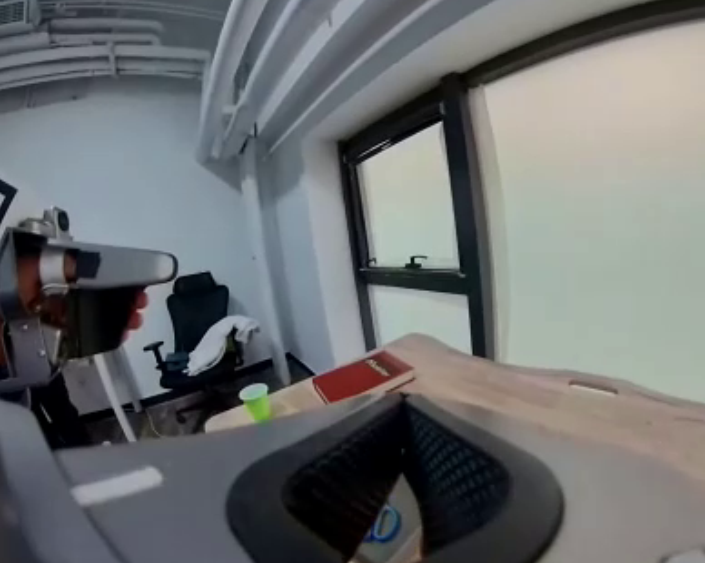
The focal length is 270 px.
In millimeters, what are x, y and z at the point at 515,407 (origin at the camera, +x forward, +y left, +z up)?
(515, -349, -290)

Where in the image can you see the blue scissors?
[386, 531]

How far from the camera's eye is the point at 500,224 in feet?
3.209

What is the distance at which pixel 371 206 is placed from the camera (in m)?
1.694

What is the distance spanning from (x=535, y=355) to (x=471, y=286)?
1.327 feet

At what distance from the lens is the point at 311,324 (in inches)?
80.97

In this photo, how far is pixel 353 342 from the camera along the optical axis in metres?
1.890

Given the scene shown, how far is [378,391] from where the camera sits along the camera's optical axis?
0.701m

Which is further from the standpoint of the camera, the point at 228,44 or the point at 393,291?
the point at 393,291

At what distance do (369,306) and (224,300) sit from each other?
1316 mm

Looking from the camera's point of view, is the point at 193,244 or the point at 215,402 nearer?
the point at 215,402

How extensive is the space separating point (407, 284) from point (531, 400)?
990 mm

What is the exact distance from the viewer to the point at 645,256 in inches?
21.43

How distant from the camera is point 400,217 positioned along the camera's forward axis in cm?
148.4

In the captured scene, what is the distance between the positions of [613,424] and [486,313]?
70.5 cm

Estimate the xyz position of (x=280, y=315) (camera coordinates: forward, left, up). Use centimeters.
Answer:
(272.2, 70.9, -33.2)

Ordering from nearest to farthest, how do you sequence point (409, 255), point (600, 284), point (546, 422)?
point (546, 422) → point (600, 284) → point (409, 255)

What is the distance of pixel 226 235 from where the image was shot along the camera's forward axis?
8.057ft
